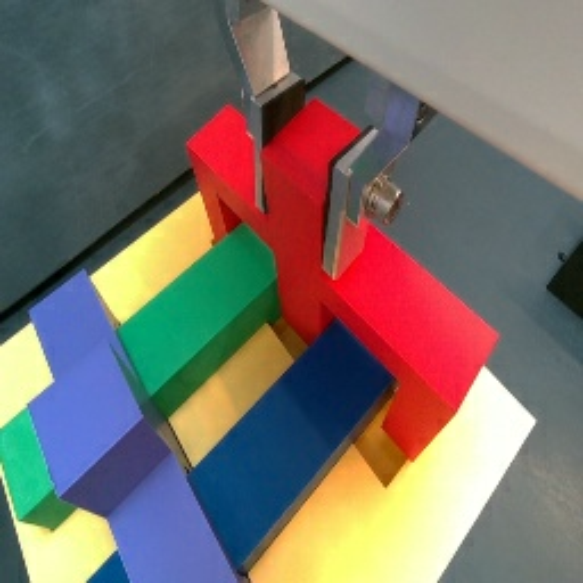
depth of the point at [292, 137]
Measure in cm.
about 13.5 centimetres
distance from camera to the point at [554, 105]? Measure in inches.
about 2.1 inches
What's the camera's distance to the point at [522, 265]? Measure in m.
about 0.295 metres
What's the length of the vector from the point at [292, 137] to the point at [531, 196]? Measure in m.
about 0.295 metres
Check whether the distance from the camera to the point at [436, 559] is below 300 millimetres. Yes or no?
yes
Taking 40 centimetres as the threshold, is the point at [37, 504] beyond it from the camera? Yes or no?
no
